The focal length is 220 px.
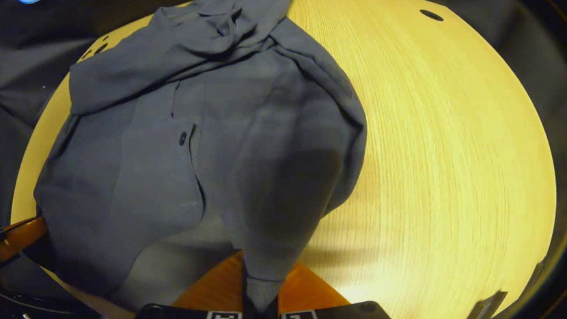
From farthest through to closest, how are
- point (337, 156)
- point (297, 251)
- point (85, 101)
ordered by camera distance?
point (85, 101) → point (337, 156) → point (297, 251)

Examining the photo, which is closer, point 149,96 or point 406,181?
point 406,181

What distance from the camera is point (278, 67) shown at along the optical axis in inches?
9.07

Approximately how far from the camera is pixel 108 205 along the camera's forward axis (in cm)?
17.1

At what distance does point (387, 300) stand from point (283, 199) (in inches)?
5.17

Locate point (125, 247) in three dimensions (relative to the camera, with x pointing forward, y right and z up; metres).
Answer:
(0.151, -0.146, -0.096)

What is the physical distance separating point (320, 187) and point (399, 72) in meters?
0.189

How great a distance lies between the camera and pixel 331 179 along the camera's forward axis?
16.2 cm

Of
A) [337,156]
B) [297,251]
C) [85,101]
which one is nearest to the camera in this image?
[297,251]

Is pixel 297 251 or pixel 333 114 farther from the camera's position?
pixel 333 114

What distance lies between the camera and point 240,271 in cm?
11.4

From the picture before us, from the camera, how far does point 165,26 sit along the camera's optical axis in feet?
1.050

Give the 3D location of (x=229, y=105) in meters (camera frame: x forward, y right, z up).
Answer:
(0.210, -0.053, 0.062)

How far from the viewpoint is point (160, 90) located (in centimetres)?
23.6

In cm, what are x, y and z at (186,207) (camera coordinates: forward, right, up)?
(16.6, -8.0, -4.6)

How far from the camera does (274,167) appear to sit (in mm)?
173

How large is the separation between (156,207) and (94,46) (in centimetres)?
72.1

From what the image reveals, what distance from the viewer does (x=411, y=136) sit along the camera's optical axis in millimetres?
182

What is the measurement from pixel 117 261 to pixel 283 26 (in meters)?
0.377

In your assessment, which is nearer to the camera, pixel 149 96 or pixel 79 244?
pixel 79 244

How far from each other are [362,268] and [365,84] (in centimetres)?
19.9

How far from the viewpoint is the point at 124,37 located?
37.4 cm

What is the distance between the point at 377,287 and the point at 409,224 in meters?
0.062
